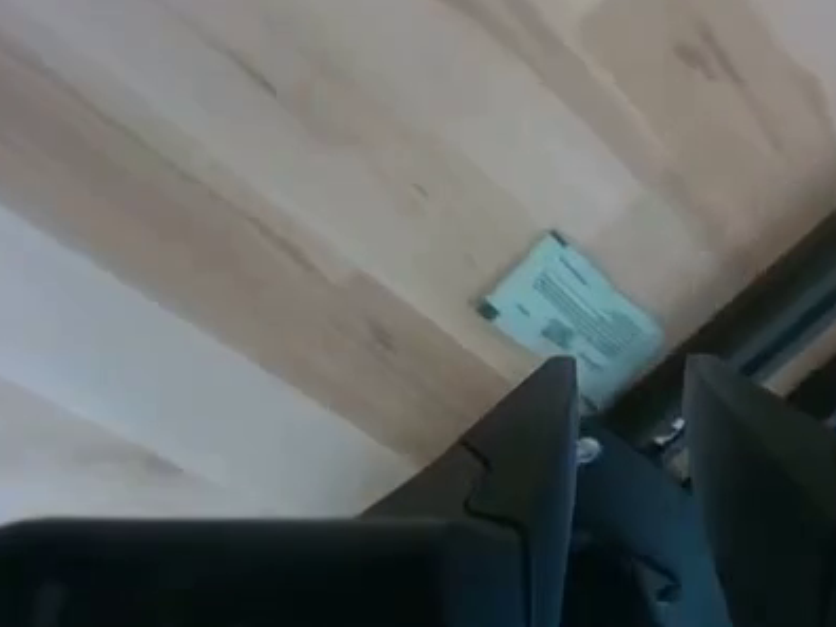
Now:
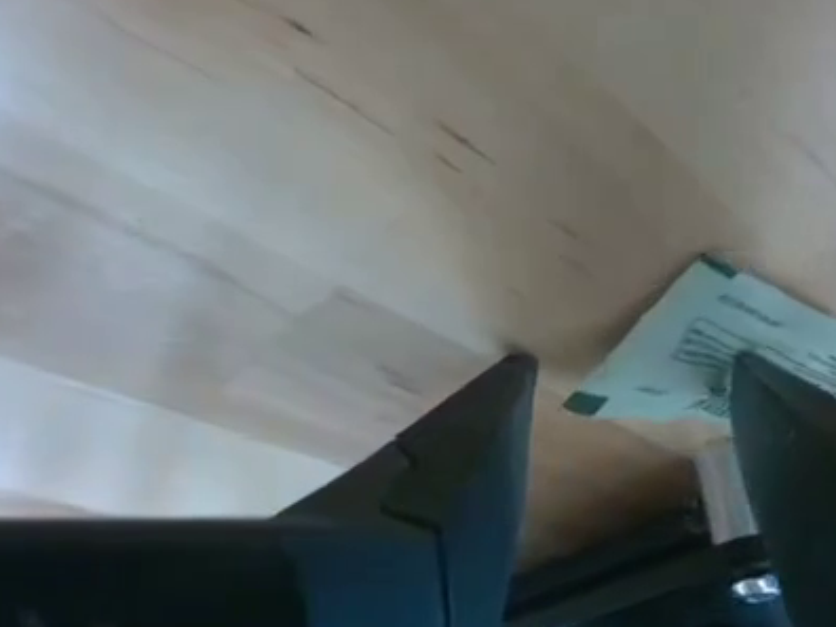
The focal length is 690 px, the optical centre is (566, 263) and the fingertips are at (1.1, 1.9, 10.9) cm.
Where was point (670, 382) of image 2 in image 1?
[534, 306]
